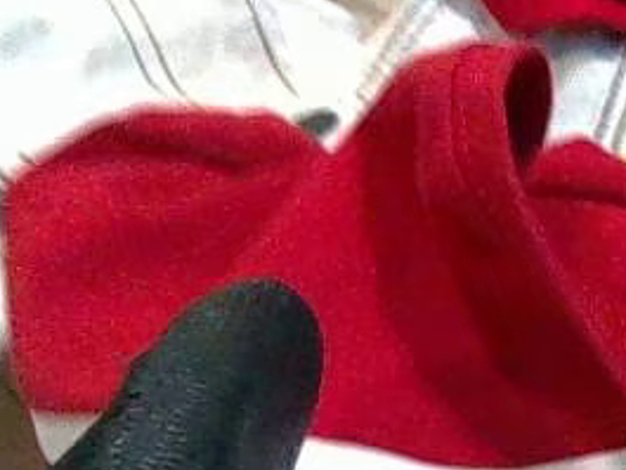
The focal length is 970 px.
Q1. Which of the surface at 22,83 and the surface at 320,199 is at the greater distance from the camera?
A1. surface at 22,83

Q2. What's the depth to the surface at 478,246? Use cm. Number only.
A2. 12.8

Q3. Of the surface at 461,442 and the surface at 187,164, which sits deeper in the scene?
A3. surface at 187,164

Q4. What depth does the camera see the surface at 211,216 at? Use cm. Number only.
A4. 17.4

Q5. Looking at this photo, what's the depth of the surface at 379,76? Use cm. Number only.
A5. 28.4

